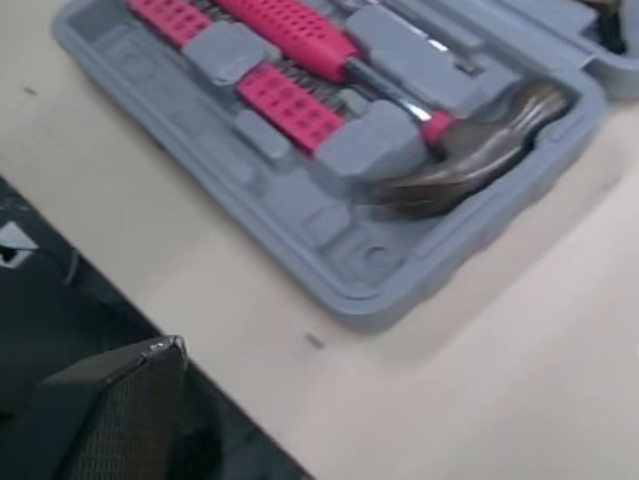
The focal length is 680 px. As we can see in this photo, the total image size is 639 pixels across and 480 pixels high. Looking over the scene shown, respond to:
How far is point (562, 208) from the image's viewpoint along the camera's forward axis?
0.237 metres

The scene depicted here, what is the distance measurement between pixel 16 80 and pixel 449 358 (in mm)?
238

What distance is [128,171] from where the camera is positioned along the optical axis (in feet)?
0.923

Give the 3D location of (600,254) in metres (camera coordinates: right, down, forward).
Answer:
(0.094, 0.005, 0.224)

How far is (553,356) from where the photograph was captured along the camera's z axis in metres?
0.208

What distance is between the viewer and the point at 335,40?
275mm

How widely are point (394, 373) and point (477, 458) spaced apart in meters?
0.037

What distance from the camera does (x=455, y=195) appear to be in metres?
0.232

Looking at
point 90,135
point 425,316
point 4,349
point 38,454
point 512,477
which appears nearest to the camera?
point 38,454

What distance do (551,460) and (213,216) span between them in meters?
0.148

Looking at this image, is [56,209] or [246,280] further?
[56,209]

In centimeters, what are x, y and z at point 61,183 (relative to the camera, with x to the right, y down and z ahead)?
(-10.4, -2.2, 28.4)

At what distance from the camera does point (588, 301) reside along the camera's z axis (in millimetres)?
216

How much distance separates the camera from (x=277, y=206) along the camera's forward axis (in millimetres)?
248

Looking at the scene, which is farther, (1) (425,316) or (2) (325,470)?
(1) (425,316)

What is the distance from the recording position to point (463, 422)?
202 mm

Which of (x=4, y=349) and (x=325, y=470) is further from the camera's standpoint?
(x=4, y=349)

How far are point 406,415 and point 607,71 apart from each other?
0.144 m

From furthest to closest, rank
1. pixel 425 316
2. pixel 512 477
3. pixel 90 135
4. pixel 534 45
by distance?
pixel 90 135
pixel 534 45
pixel 425 316
pixel 512 477

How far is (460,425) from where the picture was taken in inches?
7.95

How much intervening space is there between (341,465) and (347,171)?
0.100 metres

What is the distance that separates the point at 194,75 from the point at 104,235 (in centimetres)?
7.6

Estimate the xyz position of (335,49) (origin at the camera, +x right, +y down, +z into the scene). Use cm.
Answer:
(0.7, -7.4, 27.2)
